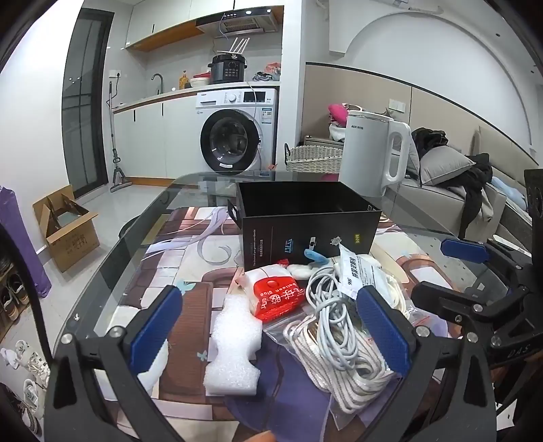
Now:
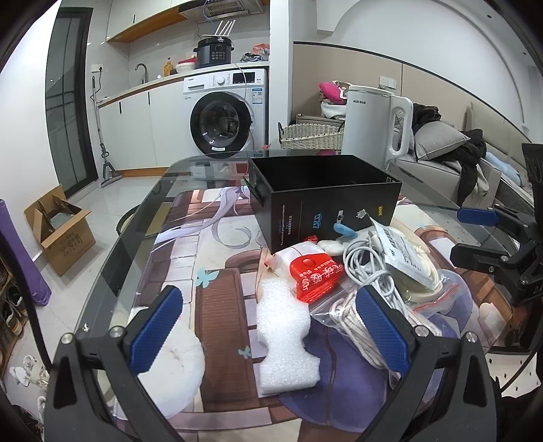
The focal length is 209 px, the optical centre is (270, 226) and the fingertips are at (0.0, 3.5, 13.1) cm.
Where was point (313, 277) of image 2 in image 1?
[272, 297]
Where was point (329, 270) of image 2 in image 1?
[289, 292]
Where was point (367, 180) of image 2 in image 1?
[348, 207]
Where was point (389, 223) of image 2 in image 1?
[367, 250]
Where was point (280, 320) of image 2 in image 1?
[233, 331]
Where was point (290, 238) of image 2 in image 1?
[262, 260]
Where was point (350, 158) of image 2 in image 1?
[334, 186]
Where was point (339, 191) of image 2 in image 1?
[313, 219]
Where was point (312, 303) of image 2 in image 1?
[268, 321]
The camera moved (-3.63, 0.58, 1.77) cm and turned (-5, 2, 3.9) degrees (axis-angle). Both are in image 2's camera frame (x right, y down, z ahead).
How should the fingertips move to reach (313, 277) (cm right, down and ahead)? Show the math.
Match in image 1: (272, 297)
Lens distortion: small
Corrected for the turn = (272, 297) rotated by (5, -2, -3.9) degrees = (269, 277)
Shift in x = 269 - 313 = -44 px
Pixels from centre = 269 - 270 = -1 px
Depth = (focal length · move right - pixels from centre · move ahead) / shift = (209 · (-3.63) - (-1) · 1.77) / (-44) = (-758.67 - (-1.77)) / (-44) = -756.9 / (-44) = 17.2 cm
Right of the camera ≈ 3.6 cm
Down from the camera ≈ 4.4 cm
Offset = (right, down, depth) - fingertips = (3.6, 4.4, 17.2) - (0.0, 3.5, 13.1) = (3.6, 0.9, 4.1) cm
Between the fingers? no
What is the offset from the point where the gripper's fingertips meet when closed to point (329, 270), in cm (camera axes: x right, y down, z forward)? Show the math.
Match in image 1: (289, 292)
Lens distortion: small
Corrected for the turn = (289, 292) rotated by (5, -2, -3.9) degrees = (285, 271)
Shift in x = 285 - 329 = -44 px
Pixels from centre = 285 - 270 = 15 px
Depth = (focal length · move right - pixels from centre · move ahead) / shift = (209 · (-3.63) - 15 · 1.77) / (-44) = (-758.67 - 26.55) / (-44) = -785.22 / (-44) = 17.8 cm
Right of the camera ≈ 5.3 cm
Down from the camera ≈ 3.9 cm
Offset = (right, down, depth) - fingertips = (5.3, 3.9, 17.8) - (0.0, 3.5, 13.1) = (5.3, 0.4, 4.7) cm
Between the fingers? no
